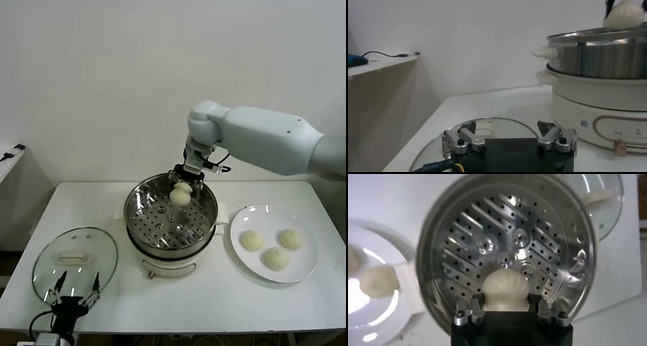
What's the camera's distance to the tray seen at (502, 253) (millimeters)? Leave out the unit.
302
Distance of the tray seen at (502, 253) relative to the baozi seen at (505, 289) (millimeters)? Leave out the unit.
90
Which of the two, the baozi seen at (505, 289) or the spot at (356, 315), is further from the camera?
spot at (356, 315)
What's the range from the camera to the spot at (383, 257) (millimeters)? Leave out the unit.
373
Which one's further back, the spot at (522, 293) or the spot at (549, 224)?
spot at (549, 224)
